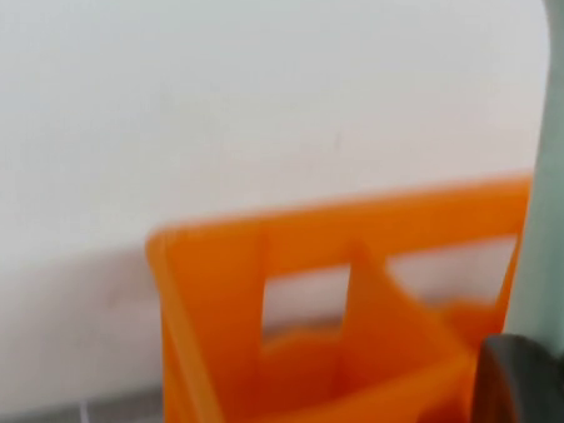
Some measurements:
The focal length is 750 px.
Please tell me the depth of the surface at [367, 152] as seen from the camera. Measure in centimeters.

Roughly 30.7 cm.

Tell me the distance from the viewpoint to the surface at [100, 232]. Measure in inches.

Roughly 11.3 in.

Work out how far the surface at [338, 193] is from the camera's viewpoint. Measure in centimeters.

Roughly 31.3 cm.

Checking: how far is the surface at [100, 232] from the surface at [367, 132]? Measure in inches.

Roughly 4.4 in.

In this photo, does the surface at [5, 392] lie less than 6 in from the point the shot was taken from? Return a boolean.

False

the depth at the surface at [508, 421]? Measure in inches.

Roughly 3.5 in.

